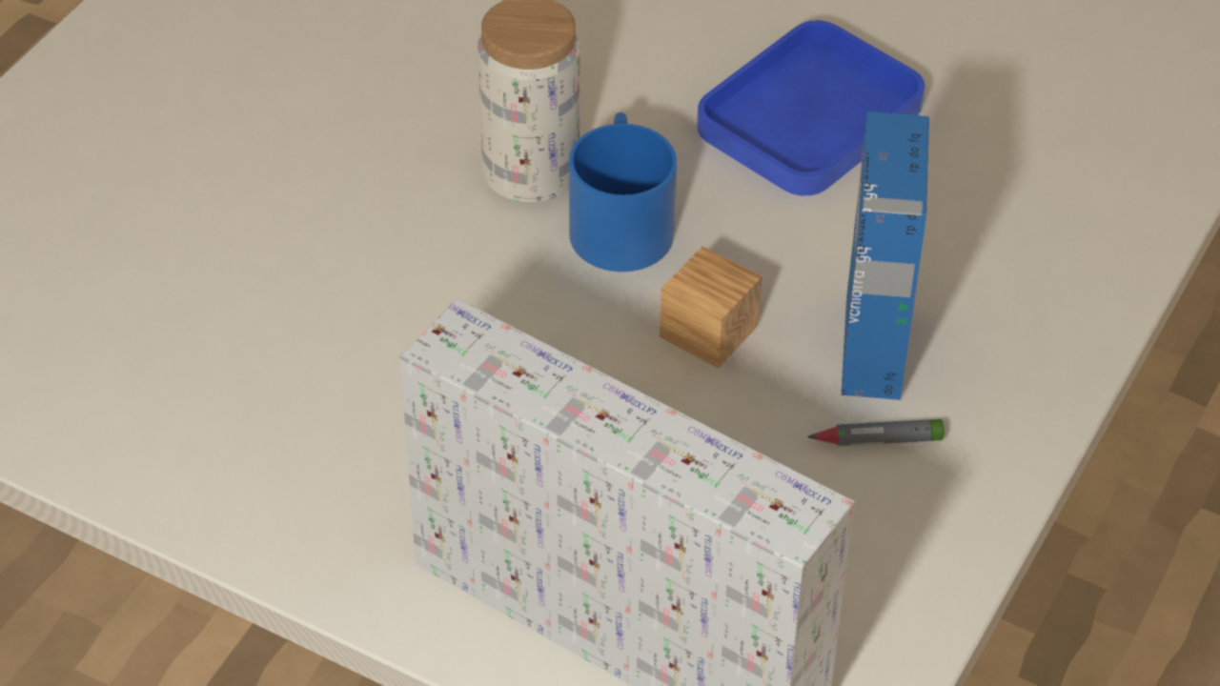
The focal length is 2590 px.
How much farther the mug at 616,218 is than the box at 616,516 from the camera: 0.32 m.
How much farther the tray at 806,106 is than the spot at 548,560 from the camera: 0.41 m.
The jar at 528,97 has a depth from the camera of 1.88 m.
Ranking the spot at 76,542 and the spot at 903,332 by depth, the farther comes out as the spot at 76,542.
